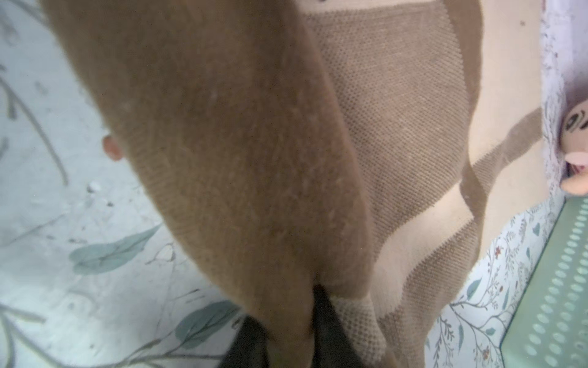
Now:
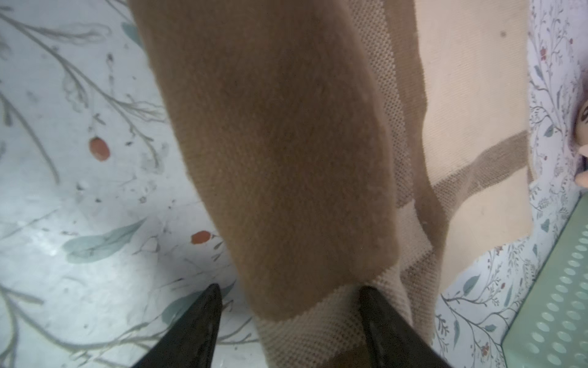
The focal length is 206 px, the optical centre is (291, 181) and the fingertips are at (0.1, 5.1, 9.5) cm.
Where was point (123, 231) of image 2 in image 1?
[136, 238]
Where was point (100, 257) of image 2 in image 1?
[110, 268]
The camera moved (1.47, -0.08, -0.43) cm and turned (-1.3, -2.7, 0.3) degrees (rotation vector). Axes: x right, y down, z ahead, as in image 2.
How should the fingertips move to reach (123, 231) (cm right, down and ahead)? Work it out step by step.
In image 1: (136, 238)
Lens distortion: small
With the camera's turn undone = (136, 238) rotated by (1.3, 2.7, -0.3) degrees = (152, 232)
Parallax in x = 152 - 123 = 29 px
Pixels from centre = 152 - 291 = -139 px
Depth = (focal length * move right - pixels from centre * move ahead) / parallax = (206 * 1.47 - (-139) * (-0.43)) / 29 = (302.82 - 59.77) / 29 = 243.05 / 29 = 8.4 cm
Right of the camera = (x - centre x) * depth / focal length = (123 - 291) * 8.4 / 206 = -6.9 cm
Down from the camera = (y - centre y) * depth / focal length = (231 - 181) * 8.4 / 206 = 2.0 cm
Offset = (right, down, depth) - fingertips = (-6.9, 2.0, 8.4) - (0.1, 5.1, 9.5) = (-7.0, -3.1, -1.1) cm
Between the fingers? no
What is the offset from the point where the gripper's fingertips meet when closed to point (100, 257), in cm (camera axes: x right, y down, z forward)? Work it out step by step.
In image 1: (110, 268)
Lens distortion: small
With the camera's turn undone = (110, 268) rotated by (1.3, 2.7, -0.3) degrees = (128, 260)
Parallax in x = 128 - 100 = 28 px
Pixels from centre = 128 - 291 = -163 px
Depth = (focal length * move right - pixels from centre * move ahead) / parallax = (206 * 1.47 - (-163) * (-0.43)) / 28 = (302.82 - 70.09) / 28 = 232.73 / 28 = 8.3 cm
Right of the camera ~ -7.8 cm
Down from the camera ~ 2.9 cm
Offset = (right, down, depth) - fingertips = (-7.8, 2.9, 8.3) - (0.1, 5.1, 9.5) = (-7.9, -2.2, -1.2) cm
Between the fingers? no
